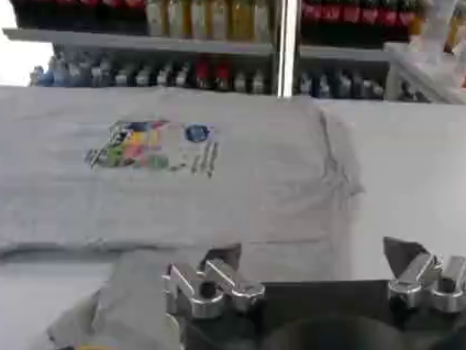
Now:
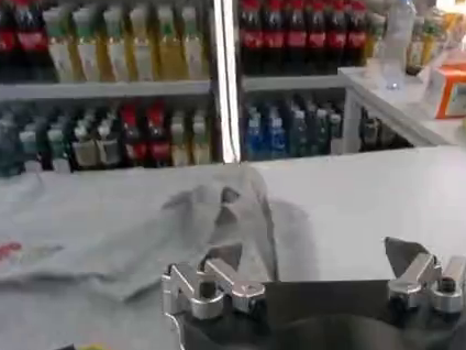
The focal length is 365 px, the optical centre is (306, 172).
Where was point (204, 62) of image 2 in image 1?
[269, 29]
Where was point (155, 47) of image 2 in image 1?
[229, 13]
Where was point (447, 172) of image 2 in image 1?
[458, 120]
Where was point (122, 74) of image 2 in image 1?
[200, 33]
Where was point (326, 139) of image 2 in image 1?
hidden
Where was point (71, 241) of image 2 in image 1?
[192, 125]
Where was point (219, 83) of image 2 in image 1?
[279, 47]
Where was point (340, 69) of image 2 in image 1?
[386, 44]
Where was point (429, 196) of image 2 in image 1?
[438, 132]
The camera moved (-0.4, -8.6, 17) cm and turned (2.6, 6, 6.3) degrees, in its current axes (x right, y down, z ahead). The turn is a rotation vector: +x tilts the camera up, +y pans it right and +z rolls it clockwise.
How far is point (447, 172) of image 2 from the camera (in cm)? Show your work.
In image 1: (458, 120)
Lens distortion: small
Corrected for the turn = (458, 120) rotated by (-2.6, -6, -6.3) degrees = (409, 125)
Shift in y = 125 - 172 = -47 px
Pixels from centre = 125 - 172 = -47 px
Depth = (focal length * move down - pixels from centre * move ahead) / shift = (365 * (-8.6) - (-47) * 17) / (-47) = (-3139 - (-799)) / (-47) = -2340 / (-47) = 49.8 cm
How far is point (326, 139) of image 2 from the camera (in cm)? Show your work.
In image 1: hidden, so can't triangulate
Depth by eye ≈ 133.7 cm
